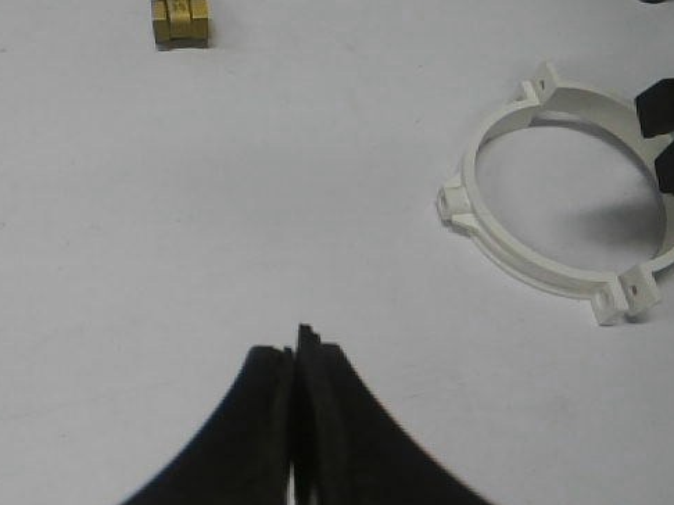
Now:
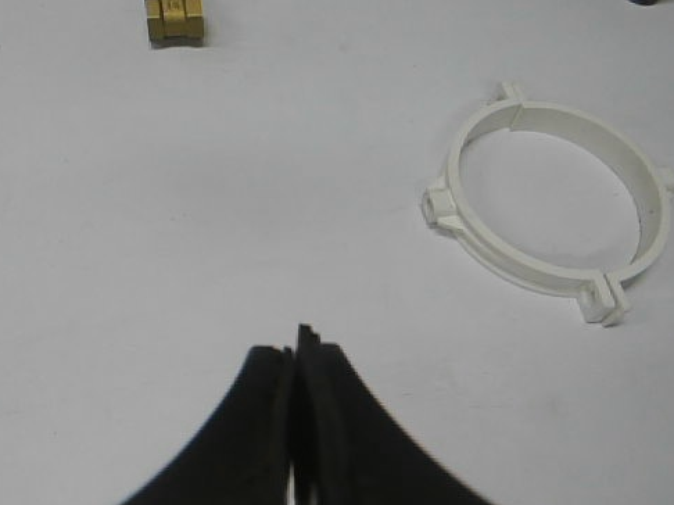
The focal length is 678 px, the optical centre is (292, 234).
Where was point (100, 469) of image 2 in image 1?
[110, 476]
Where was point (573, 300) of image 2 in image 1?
[587, 302]
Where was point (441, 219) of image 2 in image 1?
[455, 217]
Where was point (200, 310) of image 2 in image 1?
[210, 313]
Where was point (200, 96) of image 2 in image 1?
[207, 97]
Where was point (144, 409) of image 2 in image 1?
[155, 415]
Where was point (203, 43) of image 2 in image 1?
[208, 44]
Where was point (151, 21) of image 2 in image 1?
[157, 23]
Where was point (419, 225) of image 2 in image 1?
[432, 223]
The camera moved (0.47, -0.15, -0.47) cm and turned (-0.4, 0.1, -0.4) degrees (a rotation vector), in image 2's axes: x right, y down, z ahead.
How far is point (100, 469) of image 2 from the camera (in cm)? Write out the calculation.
Same point in image 1: (110, 476)
Lens distortion: small
Corrected for the turn = (110, 476) rotated by (0.4, -0.1, 0.4) degrees = (108, 470)
Shift in x = 108 - 100 = 8 px, too small to triangulate
Depth ~ 29.8 cm
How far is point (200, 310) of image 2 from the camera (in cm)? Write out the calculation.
Same point in image 1: (210, 313)
Lens distortion: small
Corrected for the turn = (210, 313) rotated by (0.4, -0.1, 0.4) degrees = (208, 308)
Shift in x = 208 - 200 = 8 px, too small to triangulate
Depth ~ 34.0 cm
